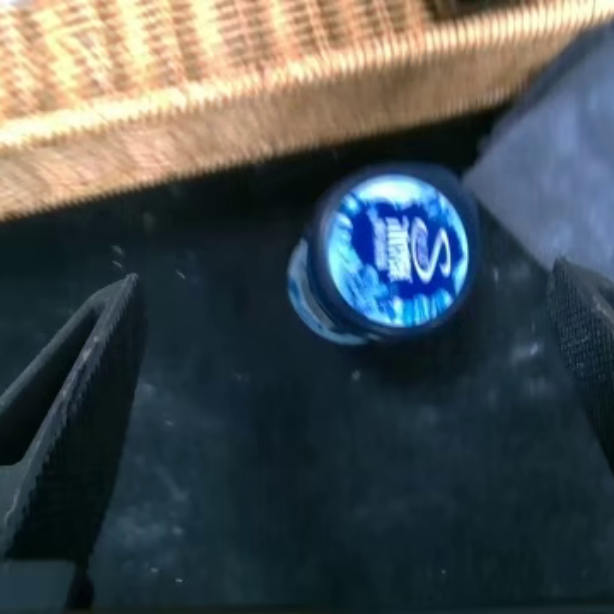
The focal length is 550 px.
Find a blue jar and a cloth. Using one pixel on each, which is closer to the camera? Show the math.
Blue jar: at (386, 258), depth ≈ 15.0 cm
Cloth: at (602, 179), depth ≈ 21.5 cm
Compare the depths: 15.0 < 21.5
Answer: blue jar
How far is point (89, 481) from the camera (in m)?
0.09
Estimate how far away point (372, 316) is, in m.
0.15
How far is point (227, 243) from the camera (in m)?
0.23
